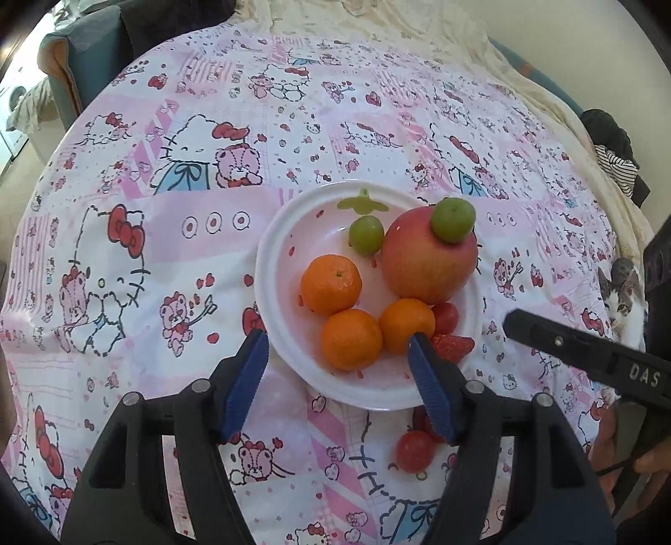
1. the depth at the spot at pixel x=170, y=195?
A: 305 mm
B: 179 mm
B
2. Which of these two is further from the camera: the spot at pixel x=370, y=332, the spot at pixel x=468, y=110?
A: the spot at pixel x=468, y=110
B: the spot at pixel x=370, y=332
A
3. how far is it the spot at pixel x=424, y=245 to the spot at pixel x=468, y=110
A: 244 mm
B: 443 mm
B
4. What's farther from the viewpoint: the spot at pixel x=539, y=227 or the spot at pixel x=493, y=79?
A: the spot at pixel x=539, y=227
B: the spot at pixel x=493, y=79
B
5. What's the depth to the spot at pixel x=424, y=245?
A: 241 mm
B: 171 mm
B
6. How far does the camera sit from the spot at pixel x=451, y=162?
A: 134 mm
B: 28 mm
C: 61 mm
D: 294 mm
D
